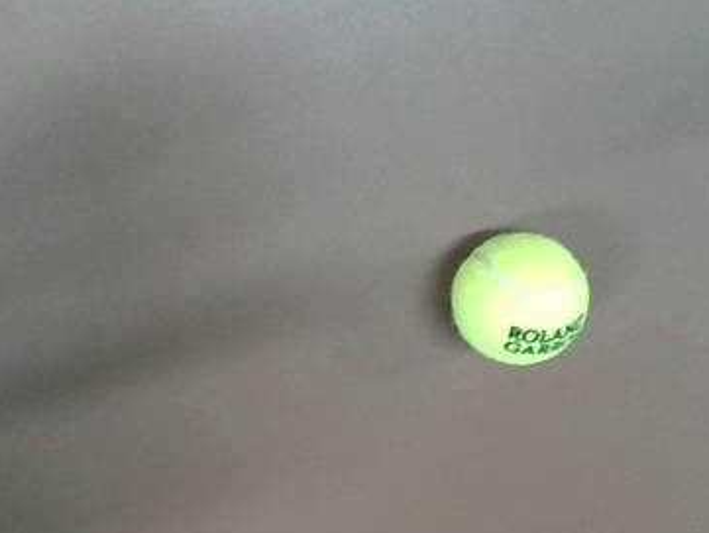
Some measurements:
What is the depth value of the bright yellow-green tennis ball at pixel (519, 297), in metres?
0.359 metres
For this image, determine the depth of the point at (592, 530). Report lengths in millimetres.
483 millimetres
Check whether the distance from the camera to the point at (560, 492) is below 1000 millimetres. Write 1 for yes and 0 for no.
1
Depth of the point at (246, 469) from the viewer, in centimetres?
43.1 centimetres
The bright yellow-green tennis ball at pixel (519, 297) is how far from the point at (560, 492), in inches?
6.9 inches
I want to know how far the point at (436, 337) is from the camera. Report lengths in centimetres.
42.3 centimetres
